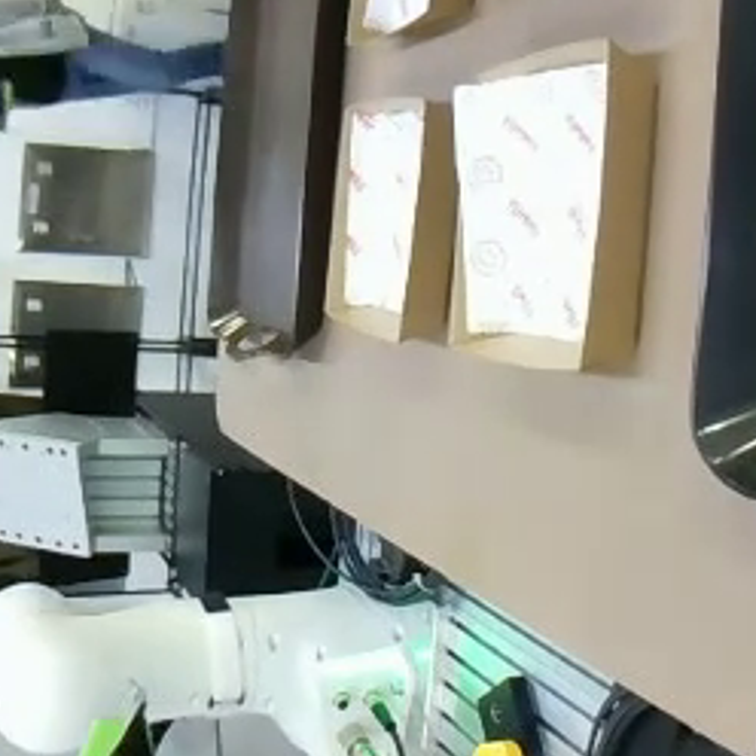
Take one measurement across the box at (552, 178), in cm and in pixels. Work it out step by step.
True span ≈ 15.3 cm
Endpoints: (548, 366), (556, 49)
Apparent span = √((556 - 548)² + (366 - 49)²) = 317 px
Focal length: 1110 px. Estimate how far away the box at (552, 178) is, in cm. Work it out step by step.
Distance = focal length × true span / apparent span = 1110 × 15.3 / 317 = 53.6 cm
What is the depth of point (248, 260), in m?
1.020
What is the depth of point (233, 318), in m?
1.064
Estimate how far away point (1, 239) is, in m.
3.884
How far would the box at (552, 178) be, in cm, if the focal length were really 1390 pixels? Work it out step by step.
Distance = focal length × true span / apparent span = 1390 × 15.3 / 317 = 67.1 cm
